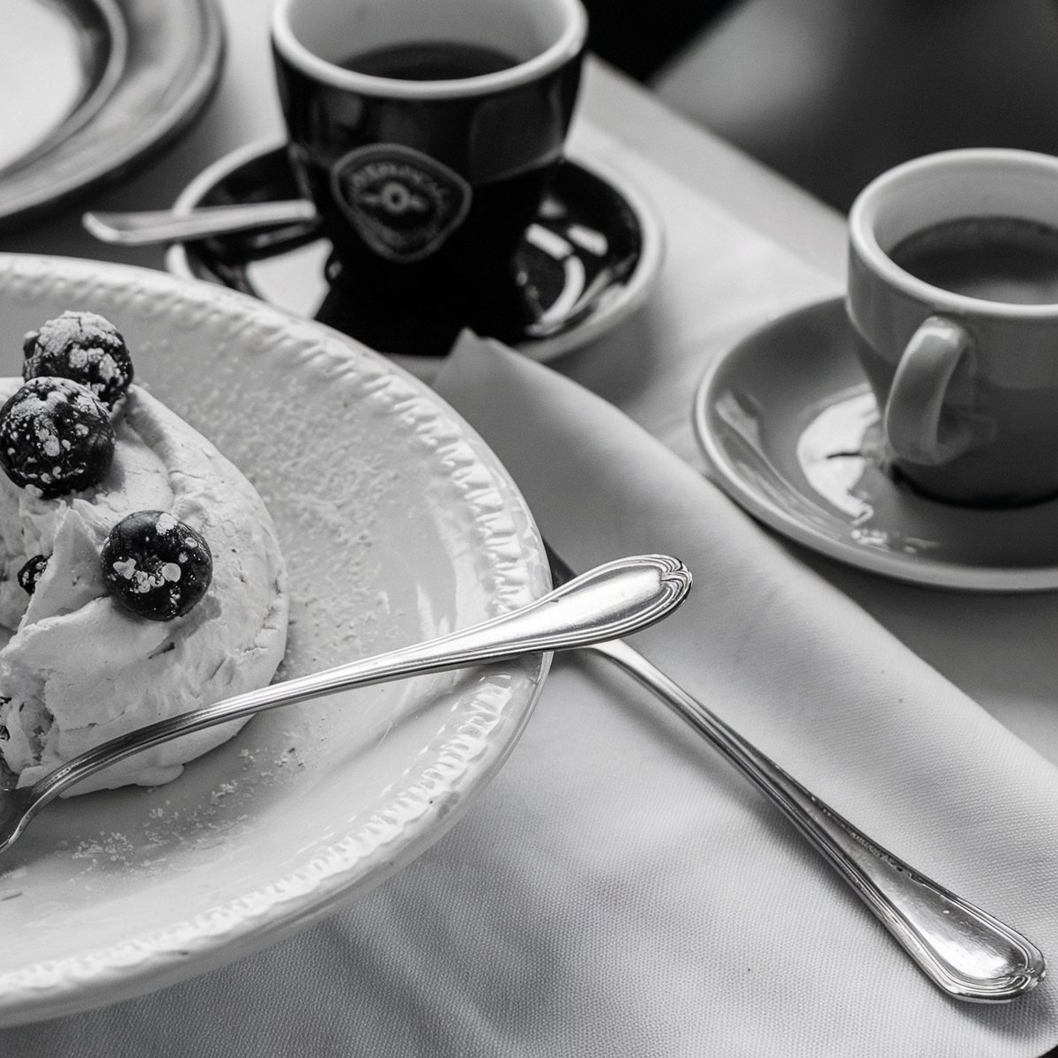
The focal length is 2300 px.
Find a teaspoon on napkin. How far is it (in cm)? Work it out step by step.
Location: (861, 862)
Edge pixels: (544, 549), (1023, 994)
Apparent size = sqrt((1023 - 544)^2 + (994 - 549)^2) = 654 px
True size: about 9.8 cm
Depth = focal length * true size / apparent size = 2300 * 9.8 / 654 = 34.5 cm
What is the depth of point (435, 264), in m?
0.46
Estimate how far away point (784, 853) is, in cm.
35.9
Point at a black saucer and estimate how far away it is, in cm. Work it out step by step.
Location: (530, 314)
Edge pixels: (170, 250), (653, 275)
Apparent size = sqrt((653 - 170)^2 + (275 - 250)^2) = 484 px
True size: about 10.2 cm
Depth = focal length * true size / apparent size = 2300 * 10.2 / 484 = 48.5 cm
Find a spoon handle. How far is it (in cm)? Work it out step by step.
Location: (478, 645)
Edge pixels: (33, 786), (687, 577)
Apparent size = sqrt((687 - 33)^2 + (786 - 577)^2) = 687 px
True size: about 10.4 cm
Depth = focal length * true size / apparent size = 2300 * 10.4 / 687 = 34.8 cm
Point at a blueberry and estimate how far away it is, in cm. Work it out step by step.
Location: (54, 437)
Edge pixels: (11, 397), (99, 481)
Apparent size = sqrt((99 - 11)^2 + (481 - 397)^2) = 122 px
True size: about 1.9 cm
Depth = focal length * true size / apparent size = 2300 * 1.9 / 122 = 35.8 cm
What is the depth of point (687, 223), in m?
0.51
